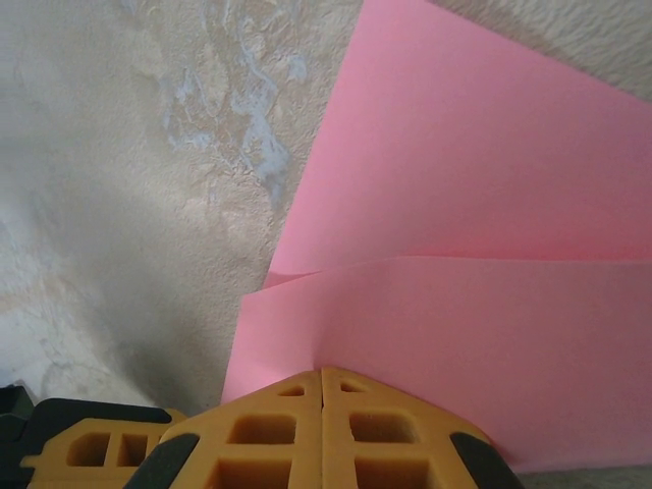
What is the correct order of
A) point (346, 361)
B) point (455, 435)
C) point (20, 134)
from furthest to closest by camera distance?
point (20, 134), point (346, 361), point (455, 435)

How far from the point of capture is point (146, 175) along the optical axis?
113 mm

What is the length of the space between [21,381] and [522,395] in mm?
465

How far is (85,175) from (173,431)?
0.11m

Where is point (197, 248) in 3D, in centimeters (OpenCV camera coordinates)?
(-3.4, 0.2, 10.9)

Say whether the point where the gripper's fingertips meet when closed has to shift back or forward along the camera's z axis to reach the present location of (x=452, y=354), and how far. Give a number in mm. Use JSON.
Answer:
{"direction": "back", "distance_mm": 25}

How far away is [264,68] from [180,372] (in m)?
0.11

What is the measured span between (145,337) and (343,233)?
11.2cm

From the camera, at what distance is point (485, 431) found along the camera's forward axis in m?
0.07

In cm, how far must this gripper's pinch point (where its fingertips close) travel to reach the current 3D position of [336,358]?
1.2

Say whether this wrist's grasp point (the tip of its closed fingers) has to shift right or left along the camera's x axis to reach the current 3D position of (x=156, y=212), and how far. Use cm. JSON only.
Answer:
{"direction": "left", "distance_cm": 4.9}

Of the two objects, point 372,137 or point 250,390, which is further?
point 250,390

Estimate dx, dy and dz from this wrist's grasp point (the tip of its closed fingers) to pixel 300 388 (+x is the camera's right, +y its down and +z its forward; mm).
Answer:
(-5, -4, -13)

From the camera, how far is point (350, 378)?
8.5cm

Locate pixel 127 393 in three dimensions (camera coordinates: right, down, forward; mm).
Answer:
(-93, 72, 189)

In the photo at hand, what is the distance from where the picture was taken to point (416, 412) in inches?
2.77

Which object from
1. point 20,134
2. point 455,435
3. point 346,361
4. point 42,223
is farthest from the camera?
point 42,223

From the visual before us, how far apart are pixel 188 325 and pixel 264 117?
7.7 cm

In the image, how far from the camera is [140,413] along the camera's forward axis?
131 millimetres

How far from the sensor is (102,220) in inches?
5.56

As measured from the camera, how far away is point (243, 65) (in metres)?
0.08

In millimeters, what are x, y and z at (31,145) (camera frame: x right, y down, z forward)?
(-118, -39, 160)

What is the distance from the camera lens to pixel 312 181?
0.249 ft

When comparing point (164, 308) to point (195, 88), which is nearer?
point (195, 88)

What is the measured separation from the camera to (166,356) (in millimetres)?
146

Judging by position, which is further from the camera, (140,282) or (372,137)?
(140,282)

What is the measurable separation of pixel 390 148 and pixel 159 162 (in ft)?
0.23
